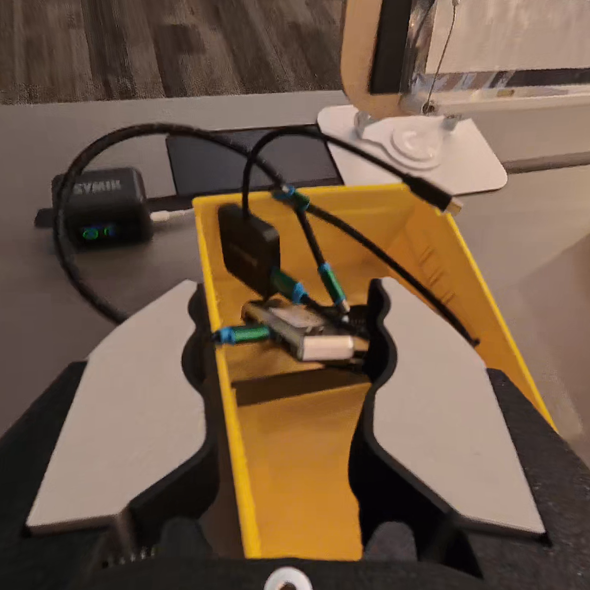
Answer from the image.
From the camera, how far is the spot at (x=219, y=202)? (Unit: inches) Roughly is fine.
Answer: 13 inches.
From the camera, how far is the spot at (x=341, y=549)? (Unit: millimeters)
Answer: 303 millimeters.
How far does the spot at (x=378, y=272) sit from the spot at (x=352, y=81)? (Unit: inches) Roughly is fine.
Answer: 7 inches.
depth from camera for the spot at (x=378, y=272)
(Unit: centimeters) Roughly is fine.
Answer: 43 centimeters.
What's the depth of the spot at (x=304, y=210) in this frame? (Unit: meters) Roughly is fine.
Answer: 0.32 meters.
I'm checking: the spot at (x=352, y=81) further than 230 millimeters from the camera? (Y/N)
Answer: Y.
